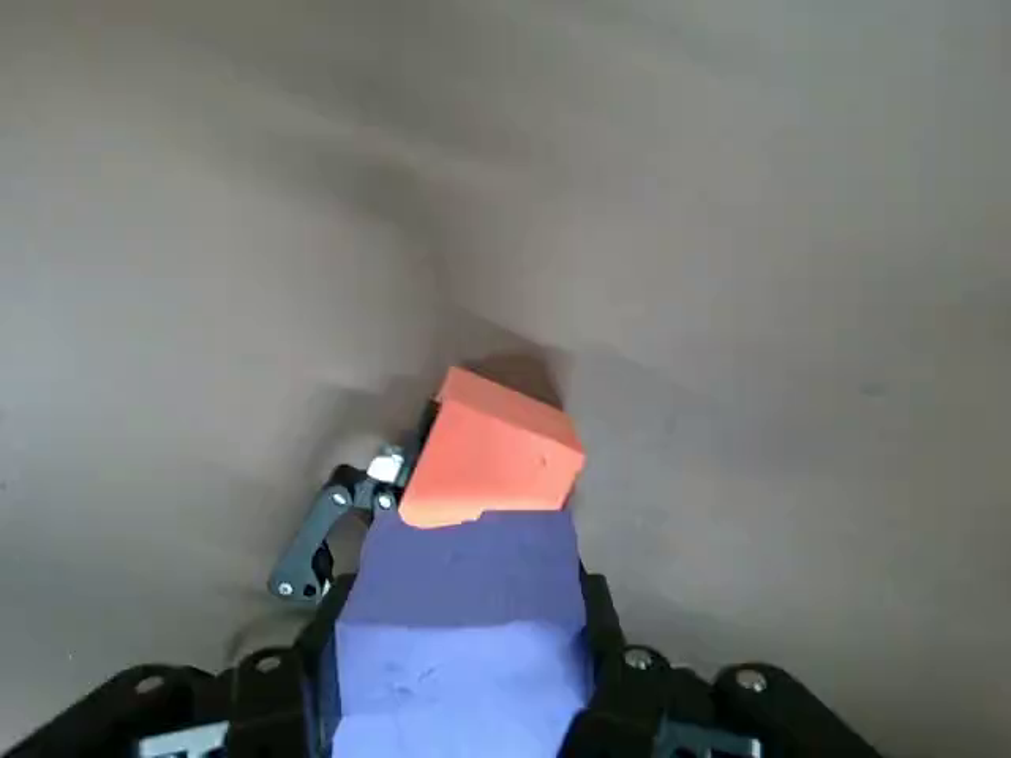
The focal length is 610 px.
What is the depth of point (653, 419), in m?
0.308
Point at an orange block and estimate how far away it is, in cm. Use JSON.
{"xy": [503, 450], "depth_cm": 19.7}
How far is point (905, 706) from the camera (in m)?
0.348
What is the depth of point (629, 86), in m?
0.274
